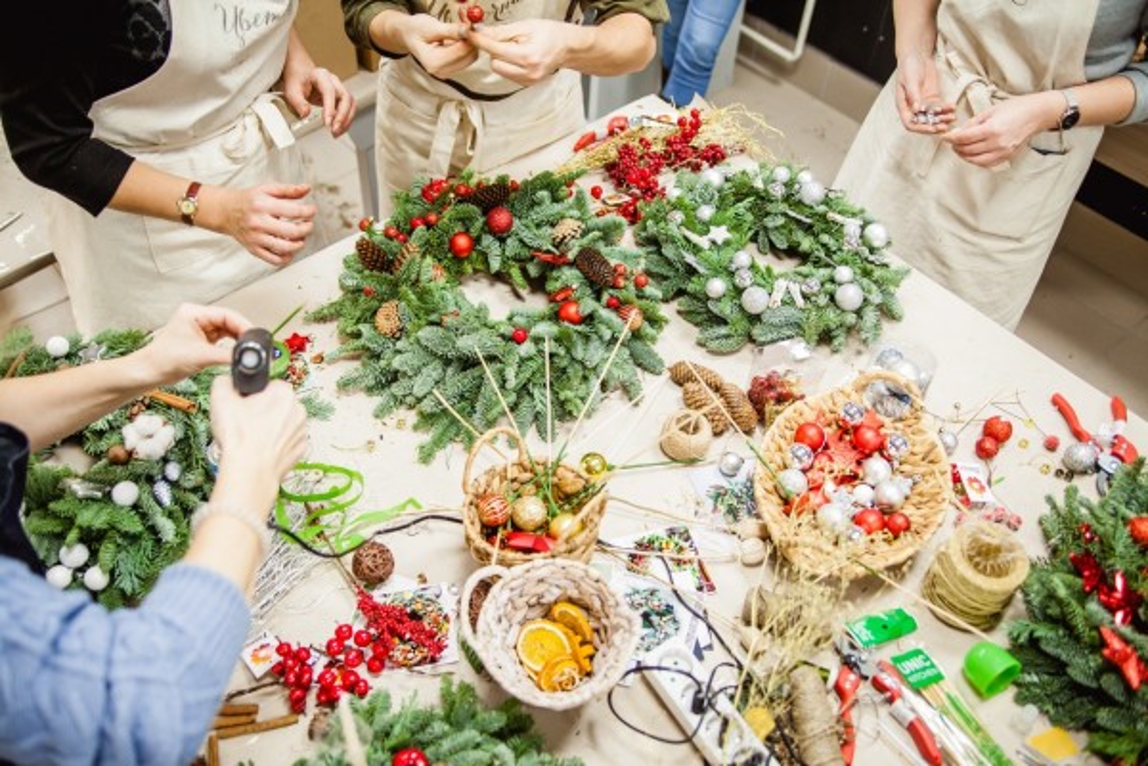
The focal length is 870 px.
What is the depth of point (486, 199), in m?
1.683
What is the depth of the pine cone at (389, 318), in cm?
155.6
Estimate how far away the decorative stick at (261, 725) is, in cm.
113.1
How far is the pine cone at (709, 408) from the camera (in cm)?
149.1
